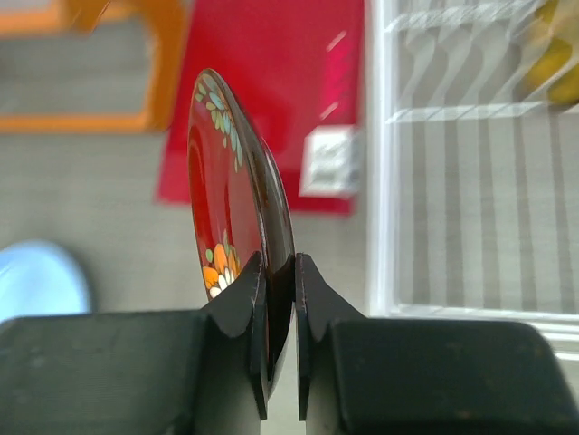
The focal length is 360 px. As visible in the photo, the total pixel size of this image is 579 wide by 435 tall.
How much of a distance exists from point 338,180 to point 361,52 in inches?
5.80

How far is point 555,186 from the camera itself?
327 millimetres

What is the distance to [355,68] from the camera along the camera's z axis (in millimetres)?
388

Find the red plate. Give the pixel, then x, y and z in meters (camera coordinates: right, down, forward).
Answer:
[227, 190], at (-0.033, -0.014, 0.185)

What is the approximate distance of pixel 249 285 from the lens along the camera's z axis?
0.334ft

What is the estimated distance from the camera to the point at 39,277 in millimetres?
444

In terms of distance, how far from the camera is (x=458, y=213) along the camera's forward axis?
34.5 cm

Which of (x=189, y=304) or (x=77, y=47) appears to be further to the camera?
(x=77, y=47)

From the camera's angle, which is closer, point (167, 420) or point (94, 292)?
point (167, 420)

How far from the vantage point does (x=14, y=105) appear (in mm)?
531

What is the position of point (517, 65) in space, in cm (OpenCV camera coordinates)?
(22.7, -15.2, 35.2)

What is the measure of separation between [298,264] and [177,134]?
1.219 feet

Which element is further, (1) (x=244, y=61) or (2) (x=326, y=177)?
(1) (x=244, y=61)

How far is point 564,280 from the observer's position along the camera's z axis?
31.3 cm

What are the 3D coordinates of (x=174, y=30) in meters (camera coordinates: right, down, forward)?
(-0.146, -0.234, 0.441)

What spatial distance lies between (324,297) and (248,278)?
0.026m

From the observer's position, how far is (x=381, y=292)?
1.153 ft

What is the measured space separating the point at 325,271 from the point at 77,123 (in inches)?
14.77
